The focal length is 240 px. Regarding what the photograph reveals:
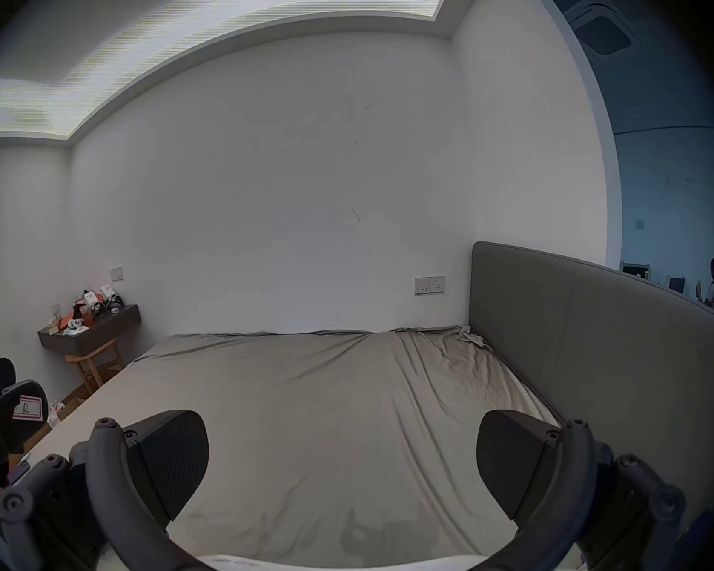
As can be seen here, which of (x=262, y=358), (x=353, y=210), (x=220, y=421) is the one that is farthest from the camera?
(x=353, y=210)

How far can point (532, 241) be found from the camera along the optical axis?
91.1 centimetres

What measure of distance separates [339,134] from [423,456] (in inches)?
55.62

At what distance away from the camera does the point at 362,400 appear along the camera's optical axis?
79.6cm

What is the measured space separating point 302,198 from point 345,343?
79.1 cm

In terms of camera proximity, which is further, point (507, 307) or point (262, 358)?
point (262, 358)

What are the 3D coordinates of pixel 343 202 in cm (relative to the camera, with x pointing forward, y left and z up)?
(121.0, 6.5, 43.1)

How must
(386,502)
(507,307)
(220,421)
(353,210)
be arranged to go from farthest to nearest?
(353,210) > (507,307) > (220,421) > (386,502)

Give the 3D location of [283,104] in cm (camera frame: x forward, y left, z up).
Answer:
(106.1, 38.4, 100.4)

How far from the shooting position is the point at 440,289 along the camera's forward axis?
1.340 meters

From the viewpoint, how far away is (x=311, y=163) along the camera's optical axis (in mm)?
1154

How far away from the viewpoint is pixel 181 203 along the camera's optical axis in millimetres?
1151

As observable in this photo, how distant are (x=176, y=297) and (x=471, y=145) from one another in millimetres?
2027

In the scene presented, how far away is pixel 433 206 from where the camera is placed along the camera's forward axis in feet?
4.033

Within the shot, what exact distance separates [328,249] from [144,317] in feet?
4.816

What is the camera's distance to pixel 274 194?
1183 millimetres

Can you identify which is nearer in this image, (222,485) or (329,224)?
(222,485)

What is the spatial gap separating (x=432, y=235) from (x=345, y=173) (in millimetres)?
568

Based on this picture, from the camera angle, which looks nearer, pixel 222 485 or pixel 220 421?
pixel 222 485

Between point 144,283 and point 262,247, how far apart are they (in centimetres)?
97.8

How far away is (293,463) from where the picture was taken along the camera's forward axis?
52.4 cm

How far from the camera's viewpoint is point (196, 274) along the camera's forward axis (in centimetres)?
125.9

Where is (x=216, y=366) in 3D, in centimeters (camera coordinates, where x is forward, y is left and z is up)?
(99.9, 68.2, -38.8)
